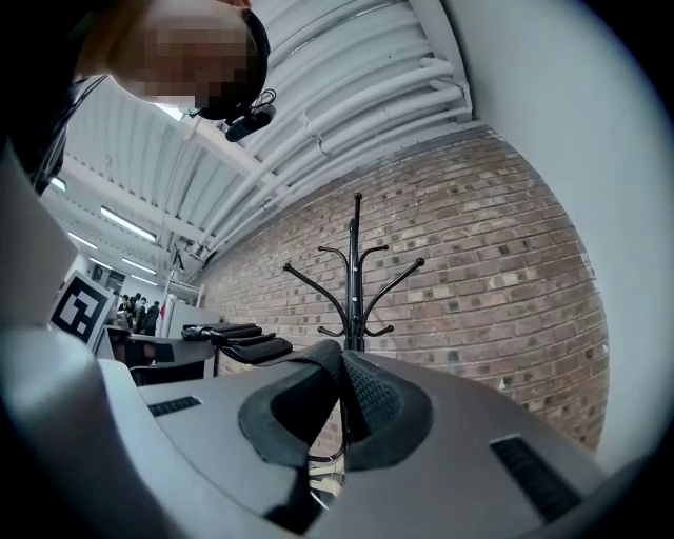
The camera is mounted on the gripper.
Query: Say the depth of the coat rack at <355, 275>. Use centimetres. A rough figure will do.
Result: Roughly 44 centimetres from the viewpoint.
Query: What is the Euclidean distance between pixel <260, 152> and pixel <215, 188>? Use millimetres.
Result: Roughly 873 millimetres in a straight line.
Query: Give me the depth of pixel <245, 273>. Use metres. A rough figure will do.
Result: The camera is 1.51 metres from pixel <245, 273>.
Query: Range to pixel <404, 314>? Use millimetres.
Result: The camera is 592 millimetres from pixel <404, 314>.
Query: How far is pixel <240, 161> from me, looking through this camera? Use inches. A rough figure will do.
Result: Approximately 47 inches.
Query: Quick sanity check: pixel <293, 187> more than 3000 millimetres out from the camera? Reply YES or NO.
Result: NO.
